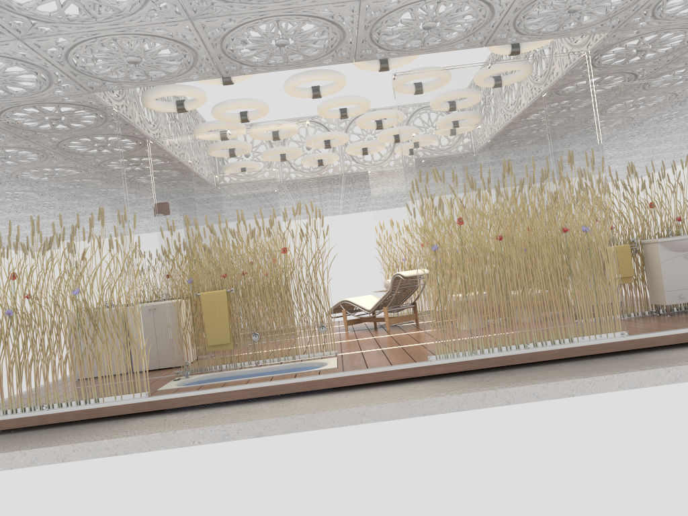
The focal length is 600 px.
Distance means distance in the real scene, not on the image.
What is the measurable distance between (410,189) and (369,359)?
1.74 m

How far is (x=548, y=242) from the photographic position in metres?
5.33

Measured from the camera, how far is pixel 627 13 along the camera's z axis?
5121 millimetres

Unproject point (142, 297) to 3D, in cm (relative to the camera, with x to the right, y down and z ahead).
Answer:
(-261, 52, 773)

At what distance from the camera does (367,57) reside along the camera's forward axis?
5.41m

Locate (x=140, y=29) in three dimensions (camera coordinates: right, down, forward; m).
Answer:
(-1.47, -1.64, 4.30)

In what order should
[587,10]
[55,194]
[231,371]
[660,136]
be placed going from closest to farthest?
[587,10] < [55,194] < [231,371] < [660,136]

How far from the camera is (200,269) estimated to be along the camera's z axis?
6520 millimetres

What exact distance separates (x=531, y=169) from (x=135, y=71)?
370 centimetres

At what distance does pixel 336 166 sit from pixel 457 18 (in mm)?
6966

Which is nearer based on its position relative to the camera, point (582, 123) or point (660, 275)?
point (582, 123)

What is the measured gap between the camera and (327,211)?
1755 centimetres

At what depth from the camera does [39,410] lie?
5217 mm

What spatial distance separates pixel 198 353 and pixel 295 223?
1.77 m

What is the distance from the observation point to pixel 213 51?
4.84 meters

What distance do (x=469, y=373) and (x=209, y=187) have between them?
11.1ft

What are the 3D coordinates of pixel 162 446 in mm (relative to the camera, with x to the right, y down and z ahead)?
(-1390, 1441, 4557)

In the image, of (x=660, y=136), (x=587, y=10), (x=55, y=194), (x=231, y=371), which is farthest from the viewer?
(x=660, y=136)

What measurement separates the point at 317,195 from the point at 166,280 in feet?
6.23

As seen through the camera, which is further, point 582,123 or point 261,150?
point 261,150

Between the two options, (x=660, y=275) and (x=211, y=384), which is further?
(x=660, y=275)

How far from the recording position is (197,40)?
4.62 m

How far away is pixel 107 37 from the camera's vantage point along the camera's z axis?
4.36 meters
